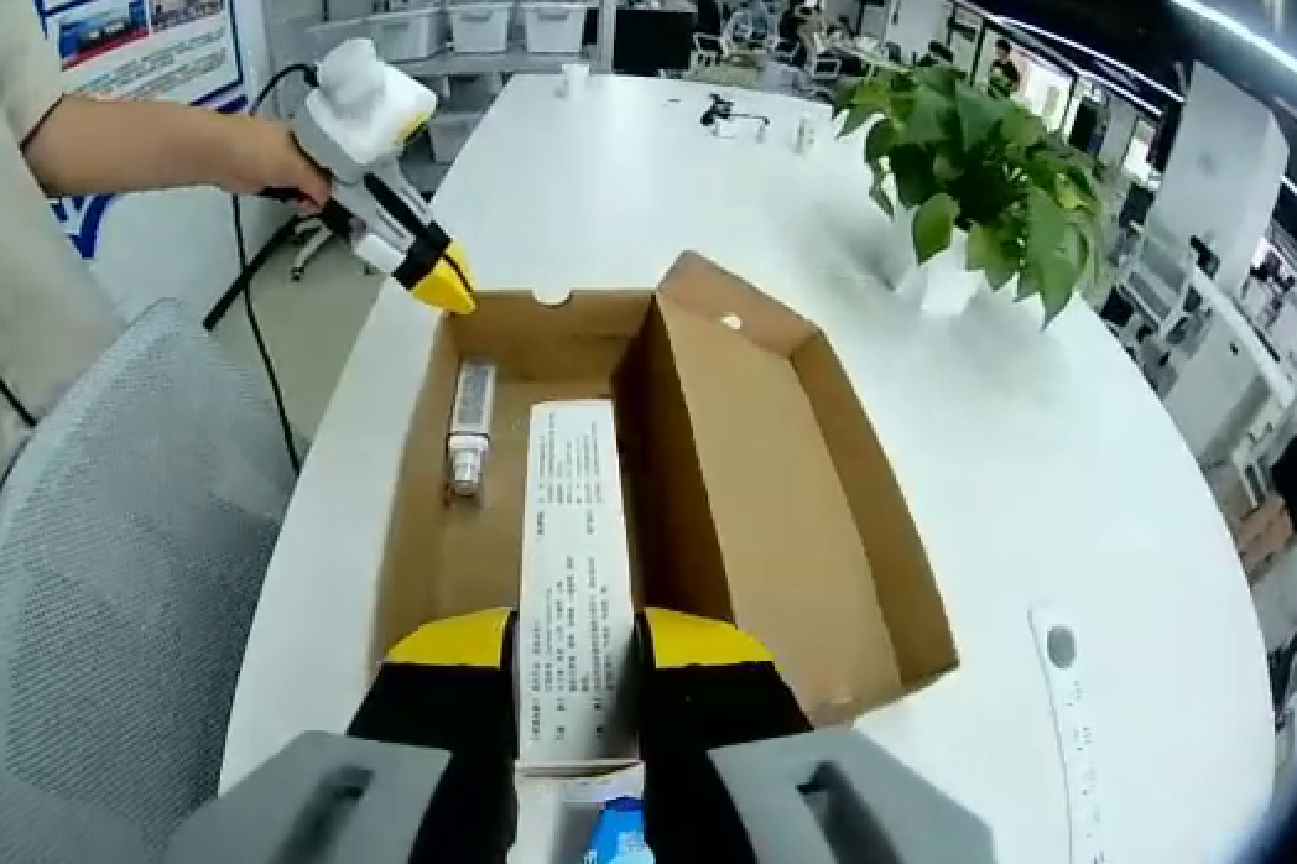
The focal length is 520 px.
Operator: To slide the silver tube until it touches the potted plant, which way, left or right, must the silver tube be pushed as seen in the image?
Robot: right
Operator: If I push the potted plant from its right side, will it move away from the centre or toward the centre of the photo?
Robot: toward the centre
